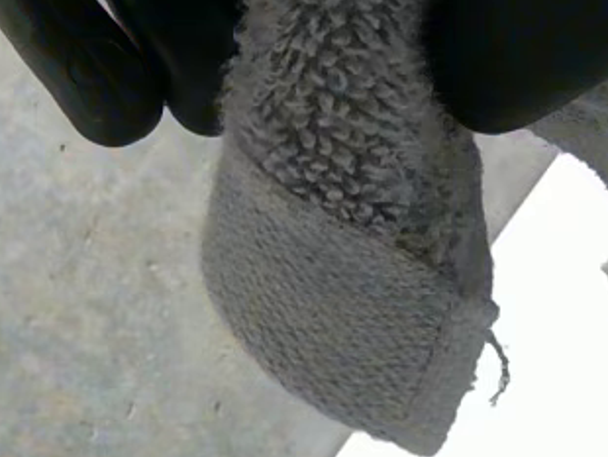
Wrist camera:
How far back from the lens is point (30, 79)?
roughly 21.9 inches
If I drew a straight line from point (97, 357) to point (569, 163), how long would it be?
roughly 16.4 inches
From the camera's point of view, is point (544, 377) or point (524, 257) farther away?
point (524, 257)
